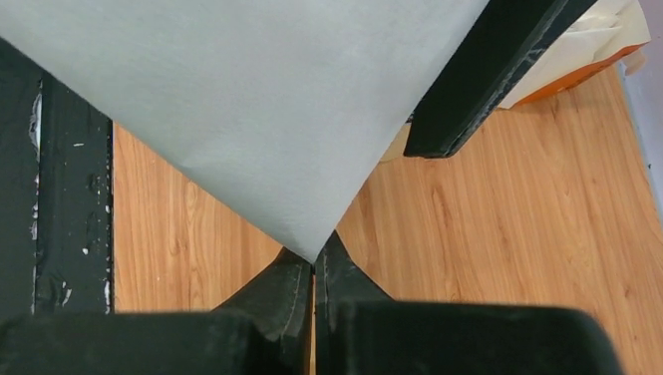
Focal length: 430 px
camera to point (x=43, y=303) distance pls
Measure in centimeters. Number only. 37.2
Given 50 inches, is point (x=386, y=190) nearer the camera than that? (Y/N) Y.
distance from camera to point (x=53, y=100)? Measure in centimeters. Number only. 41.3
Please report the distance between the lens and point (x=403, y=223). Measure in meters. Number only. 0.499
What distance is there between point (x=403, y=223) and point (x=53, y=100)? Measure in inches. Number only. 15.5
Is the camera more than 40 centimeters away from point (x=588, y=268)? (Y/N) Y.
